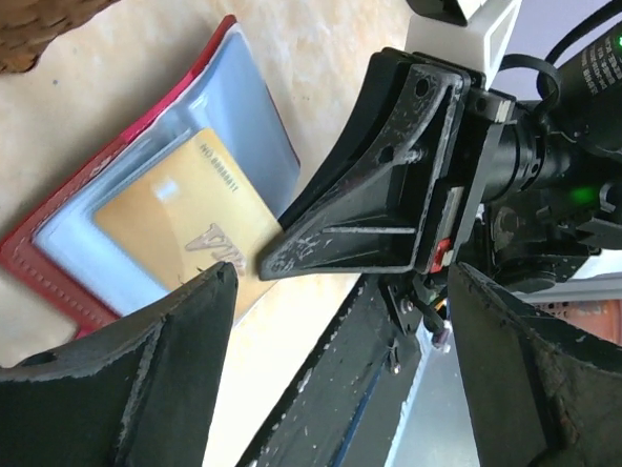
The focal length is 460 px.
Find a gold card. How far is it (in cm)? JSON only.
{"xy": [189, 220], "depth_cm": 18.4}
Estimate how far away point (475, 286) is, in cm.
12.1
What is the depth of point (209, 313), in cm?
11.9
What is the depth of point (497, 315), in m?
0.10
